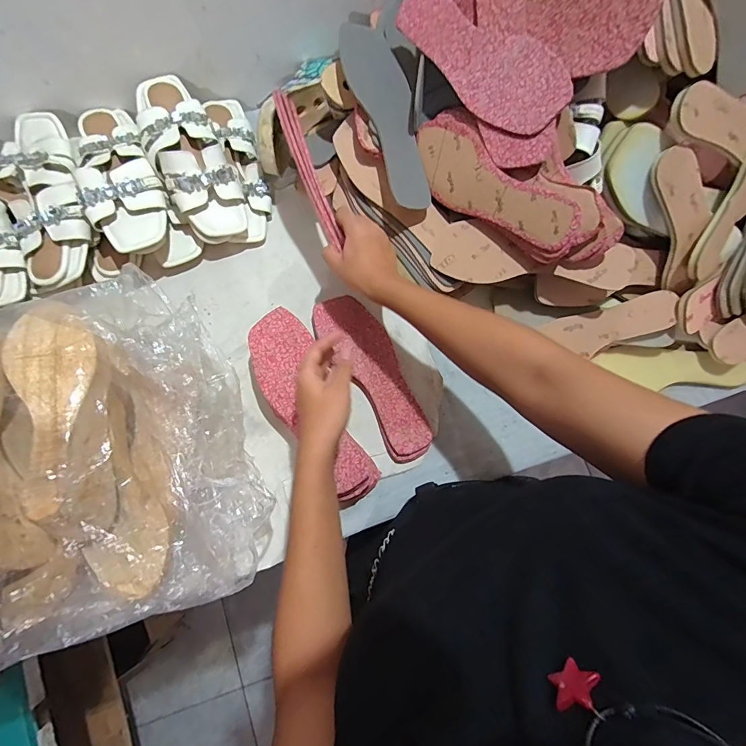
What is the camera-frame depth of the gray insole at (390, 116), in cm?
53.3
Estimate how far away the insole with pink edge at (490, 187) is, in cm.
50.9
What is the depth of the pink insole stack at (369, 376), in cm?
57.1
